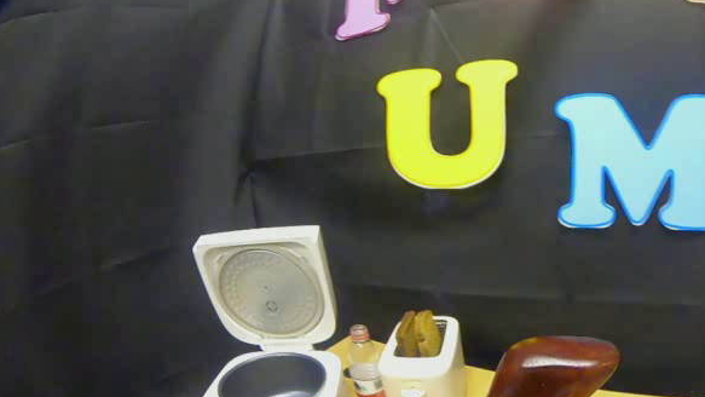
Operator: How far is the surface at 512,396 from where the picture was taken?
(A) 330 mm (B) 72 mm (C) 34 mm (D) 154 mm
Robot: B
Operator: What's the z-distance of the surface at 527,161 from the camera?
(A) 1451 mm (B) 3027 mm (C) 696 mm
Robot: C
Operator: what depth is the surface at 214,164 at
(A) 1154 mm (B) 2014 mm
Robot: A
Operator: In this photo, does the surface at 359,211 lie less than 1200 mm from the point the shot was taken from?
(A) No (B) Yes
Robot: B
Operator: am i right that the surface at 449,85 is further from camera than the surface at 316,55
(A) Yes (B) No
Robot: B
Operator: Could you tell me how far apart the surface at 359,211 and the surface at 316,55 really are?
(A) 352 mm (B) 176 mm (C) 497 mm (D) 249 mm
Robot: C
Operator: I'd like to know the distance between the surface at 521,189 and the surface at 449,85.
(A) 296 mm (B) 599 mm
Robot: A
